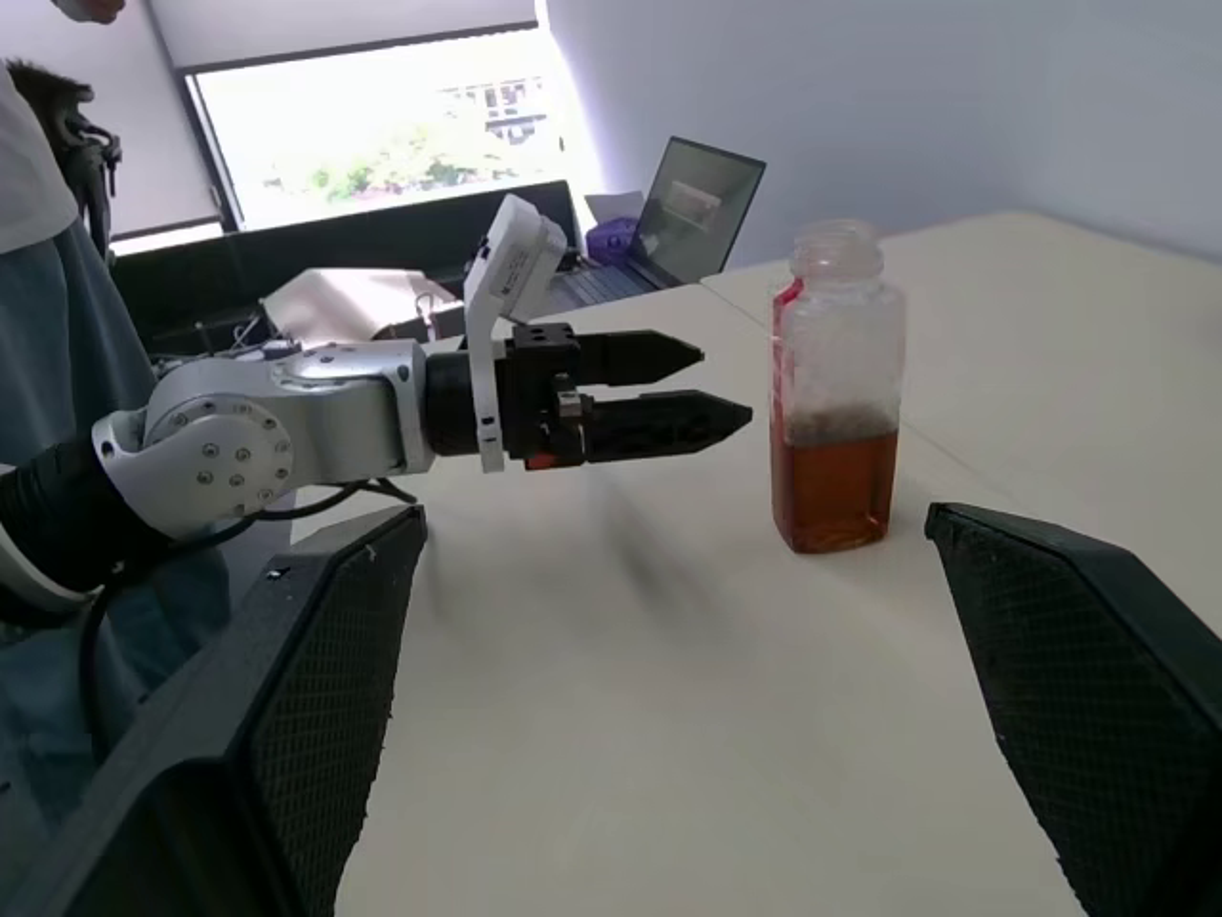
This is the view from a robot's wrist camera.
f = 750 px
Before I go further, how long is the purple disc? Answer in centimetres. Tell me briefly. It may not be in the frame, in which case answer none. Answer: none
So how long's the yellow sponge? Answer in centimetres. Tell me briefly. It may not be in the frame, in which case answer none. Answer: none
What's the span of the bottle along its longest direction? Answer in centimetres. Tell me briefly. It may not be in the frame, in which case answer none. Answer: In the real world, the longest dimension of the bottle is about 15.7 cm.
